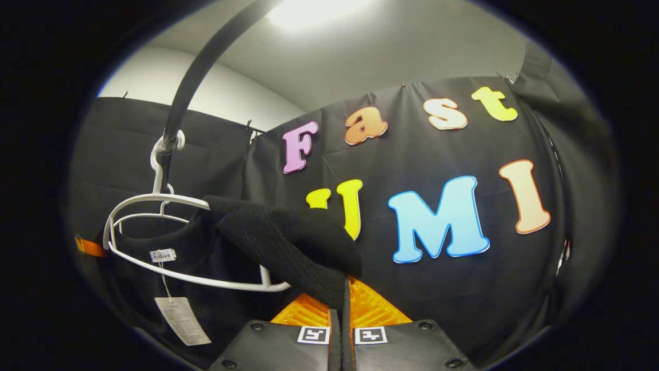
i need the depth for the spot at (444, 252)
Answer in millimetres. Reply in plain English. From the lens, the spot at (444, 252) is about 490 mm away.
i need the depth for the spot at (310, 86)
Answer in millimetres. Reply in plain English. From the lens, the spot at (310, 86) is about 2012 mm away.
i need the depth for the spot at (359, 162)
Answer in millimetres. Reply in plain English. From the lens, the spot at (359, 162) is about 807 mm away.
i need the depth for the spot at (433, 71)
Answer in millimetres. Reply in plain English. From the lens, the spot at (433, 71) is about 1477 mm away.
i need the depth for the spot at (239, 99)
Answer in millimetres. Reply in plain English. From the lens, the spot at (239, 99) is about 1775 mm away.
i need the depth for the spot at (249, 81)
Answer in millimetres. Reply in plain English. From the lens, the spot at (249, 81) is about 1884 mm away.
